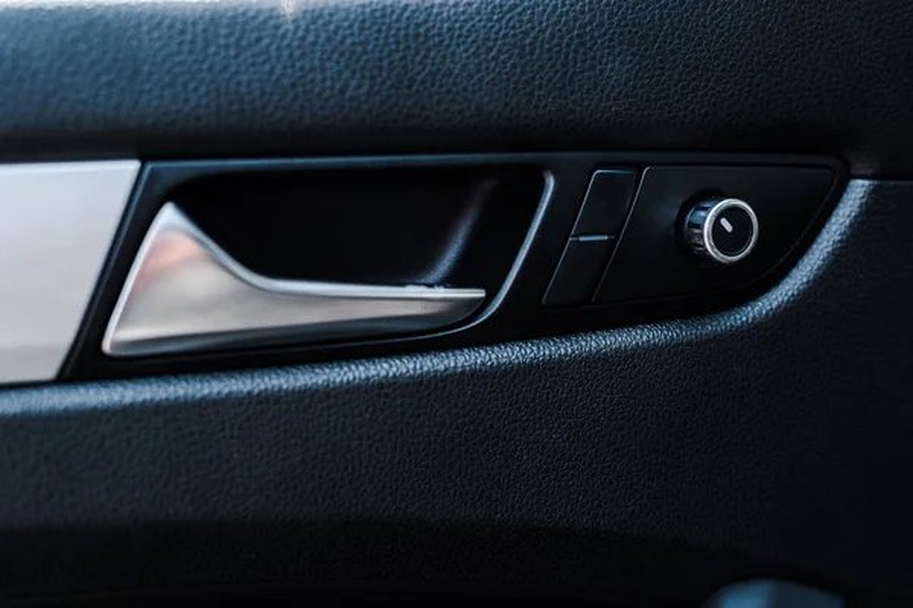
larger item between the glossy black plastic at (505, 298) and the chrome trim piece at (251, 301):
the glossy black plastic
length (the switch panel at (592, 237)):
48 millimeters
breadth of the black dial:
21 millimeters
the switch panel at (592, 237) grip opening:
14 millimeters
